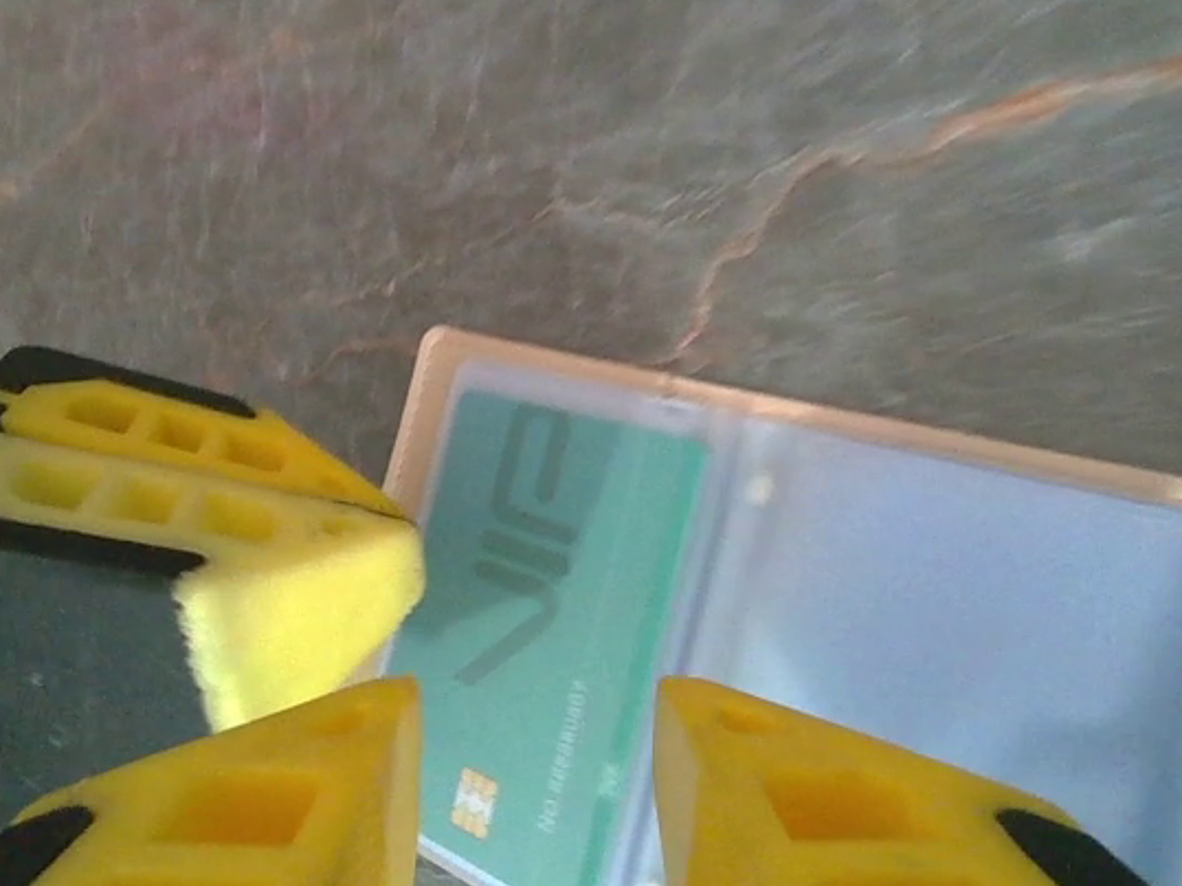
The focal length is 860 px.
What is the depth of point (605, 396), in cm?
17.1
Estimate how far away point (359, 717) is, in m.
0.080
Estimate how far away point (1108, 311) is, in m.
0.128
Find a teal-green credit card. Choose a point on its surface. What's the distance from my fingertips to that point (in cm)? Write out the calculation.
Where the fingertips would meet: at (541, 718), depth: about 9.3 cm
Teal-green credit card: at (561, 517), depth: about 17.0 cm
Ahead = object depth - fingertip depth = 17.0 - 9.3 = 7.7 cm
Right of the fingertips: about 0.4 cm
Down from the fingertips: about -1.1 cm
Distance = sqrt(ahead^2 + right^2 + down^2) = sqrt(7.7^2 + 0.4^2 + (-1.1)^2) = 7.8 cm
